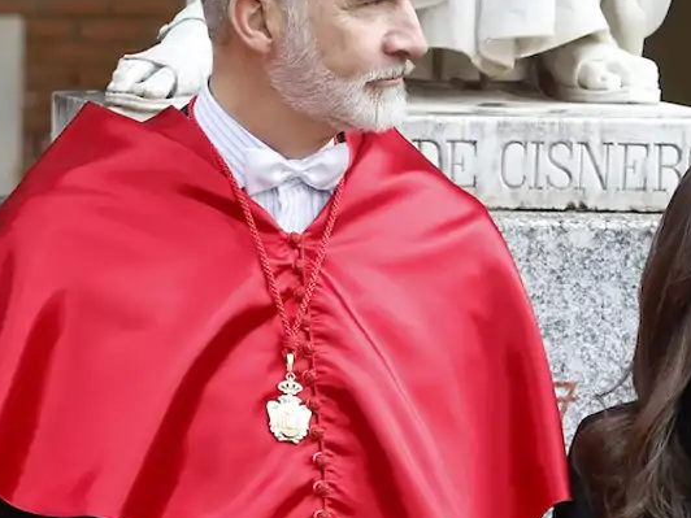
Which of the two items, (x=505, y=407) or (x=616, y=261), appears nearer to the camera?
(x=505, y=407)

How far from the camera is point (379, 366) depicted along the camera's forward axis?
5.80m

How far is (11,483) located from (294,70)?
52cm

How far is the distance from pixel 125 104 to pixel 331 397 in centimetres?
224

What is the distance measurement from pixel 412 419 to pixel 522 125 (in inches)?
98.0

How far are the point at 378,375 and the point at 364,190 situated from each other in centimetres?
24

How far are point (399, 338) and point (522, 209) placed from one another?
8.09ft

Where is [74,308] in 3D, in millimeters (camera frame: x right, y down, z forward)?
(-274, 50, 5564)

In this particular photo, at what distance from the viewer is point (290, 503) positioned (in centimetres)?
564

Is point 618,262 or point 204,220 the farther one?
point 618,262

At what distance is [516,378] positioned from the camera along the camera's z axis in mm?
5970

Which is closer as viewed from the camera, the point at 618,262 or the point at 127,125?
the point at 127,125

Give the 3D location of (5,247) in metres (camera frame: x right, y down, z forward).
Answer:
(-0.34, -0.01, 5.58)

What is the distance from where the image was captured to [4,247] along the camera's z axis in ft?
18.3

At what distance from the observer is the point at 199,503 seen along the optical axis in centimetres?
557

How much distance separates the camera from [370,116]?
565cm

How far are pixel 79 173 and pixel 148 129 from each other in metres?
0.14

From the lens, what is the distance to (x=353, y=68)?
18.4 ft

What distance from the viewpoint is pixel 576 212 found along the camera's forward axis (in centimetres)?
830

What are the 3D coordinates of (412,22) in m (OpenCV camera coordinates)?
(0.07, -0.24, 5.68)

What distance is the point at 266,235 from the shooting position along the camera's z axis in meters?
5.77
